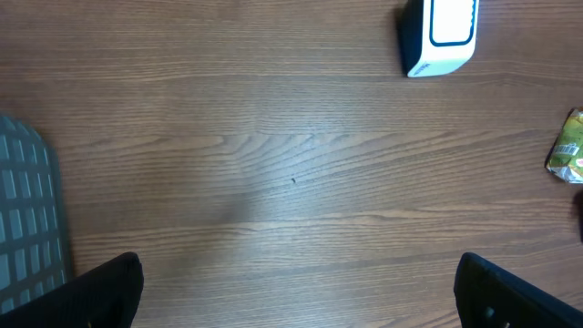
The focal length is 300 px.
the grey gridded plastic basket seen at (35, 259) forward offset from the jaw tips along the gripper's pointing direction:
14 cm
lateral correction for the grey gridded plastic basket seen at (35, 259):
left
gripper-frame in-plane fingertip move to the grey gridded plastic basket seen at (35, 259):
left by 25 cm, then down by 13 cm
